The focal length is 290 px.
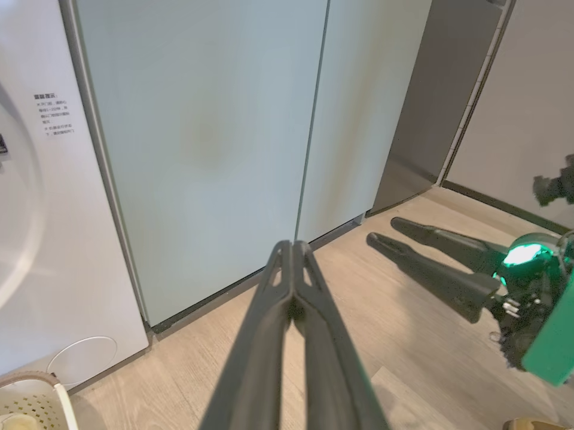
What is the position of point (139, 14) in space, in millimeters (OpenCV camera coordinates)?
(-168, -228, 323)

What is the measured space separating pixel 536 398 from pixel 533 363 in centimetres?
77.0

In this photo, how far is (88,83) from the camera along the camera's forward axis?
1.070ft

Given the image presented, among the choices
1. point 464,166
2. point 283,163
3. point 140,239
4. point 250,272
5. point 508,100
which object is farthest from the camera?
point 464,166

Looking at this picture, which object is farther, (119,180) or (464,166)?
(464,166)

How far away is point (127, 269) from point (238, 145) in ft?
0.915

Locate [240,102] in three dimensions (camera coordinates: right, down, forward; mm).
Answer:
(-77, -184, 477)

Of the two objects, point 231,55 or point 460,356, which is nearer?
point 231,55

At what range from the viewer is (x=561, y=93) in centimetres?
105.1

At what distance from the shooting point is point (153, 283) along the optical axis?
54.5 cm

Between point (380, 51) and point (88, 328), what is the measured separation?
811mm

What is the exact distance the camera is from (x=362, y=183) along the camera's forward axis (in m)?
0.935

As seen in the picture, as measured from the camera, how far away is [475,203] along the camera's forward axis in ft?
4.613

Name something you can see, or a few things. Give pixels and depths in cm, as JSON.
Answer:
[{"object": "grey wall", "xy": [570, 77], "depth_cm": 101.7}]

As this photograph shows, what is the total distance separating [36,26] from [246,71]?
0.861 ft

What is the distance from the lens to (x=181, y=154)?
450 mm

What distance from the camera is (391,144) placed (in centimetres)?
93.9

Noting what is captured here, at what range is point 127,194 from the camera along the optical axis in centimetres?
42.3
